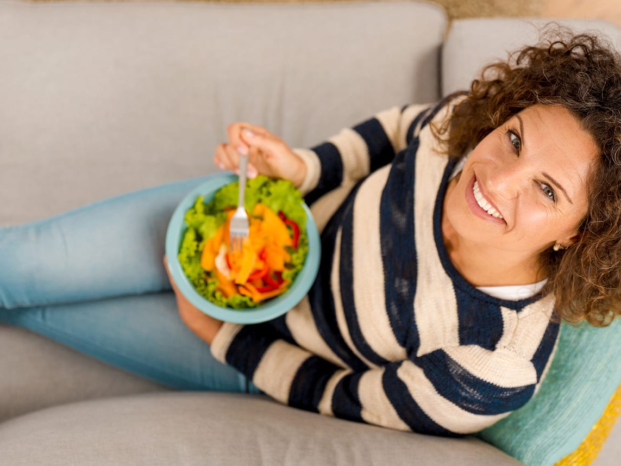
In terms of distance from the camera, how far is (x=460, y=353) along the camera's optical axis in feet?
3.20

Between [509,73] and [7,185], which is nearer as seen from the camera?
[509,73]

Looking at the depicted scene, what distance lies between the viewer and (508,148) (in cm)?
91

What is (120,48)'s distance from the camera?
1.40 metres

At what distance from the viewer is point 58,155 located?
1384 millimetres

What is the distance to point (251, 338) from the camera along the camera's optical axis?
1.21 metres

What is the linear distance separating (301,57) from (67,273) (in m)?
0.70

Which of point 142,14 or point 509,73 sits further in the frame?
point 142,14

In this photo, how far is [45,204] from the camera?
54.4 inches

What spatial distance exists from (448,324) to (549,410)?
0.25 meters

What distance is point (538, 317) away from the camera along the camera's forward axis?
99 cm

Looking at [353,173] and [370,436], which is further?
[353,173]

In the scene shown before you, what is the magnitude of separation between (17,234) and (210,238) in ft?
1.34

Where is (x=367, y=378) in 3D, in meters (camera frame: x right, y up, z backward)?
(0.10, -0.26, -1.08)

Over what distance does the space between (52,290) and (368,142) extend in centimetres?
69

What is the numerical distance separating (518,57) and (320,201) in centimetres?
49

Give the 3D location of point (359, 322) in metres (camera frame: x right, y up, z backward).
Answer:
(0.09, -0.16, -1.11)

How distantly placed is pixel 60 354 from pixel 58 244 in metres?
0.27

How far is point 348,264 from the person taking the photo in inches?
45.1

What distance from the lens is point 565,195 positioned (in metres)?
0.86

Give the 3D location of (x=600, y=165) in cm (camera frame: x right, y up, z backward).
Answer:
(42, 10, -86)
